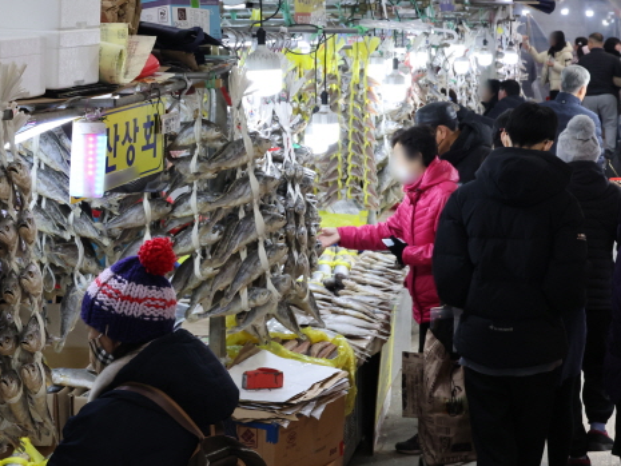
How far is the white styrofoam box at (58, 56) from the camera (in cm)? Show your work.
Edge pixels: (0, 57), (98, 55)
Physical size ≈ 32.2 cm
Size in pixels = sqrt((98 - 0)^2 + (57 - 55)^2) = 98 px
Focal length ≈ 960 px
Depth = focal length * physical size / size in pixels = 960 * 32.2 / 98 = 315.4 cm
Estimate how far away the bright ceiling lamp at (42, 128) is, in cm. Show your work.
Edge pixels: (16, 142), (77, 116)
Physical size ≈ 21.5 cm
Size in pixels = sqrt((77 - 16)^2 + (142 - 116)^2) = 66 px
Depth = focal length * physical size / size in pixels = 960 * 21.5 / 66 = 312.7 cm
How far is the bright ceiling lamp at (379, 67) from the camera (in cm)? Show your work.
Edge pixels: (378, 56), (378, 82)
Physical size ≈ 22.7 cm
Size in pixels = 82 - 56 = 26 px
Depth = focal length * physical size / size in pixels = 960 * 22.7 / 26 = 838.2 cm
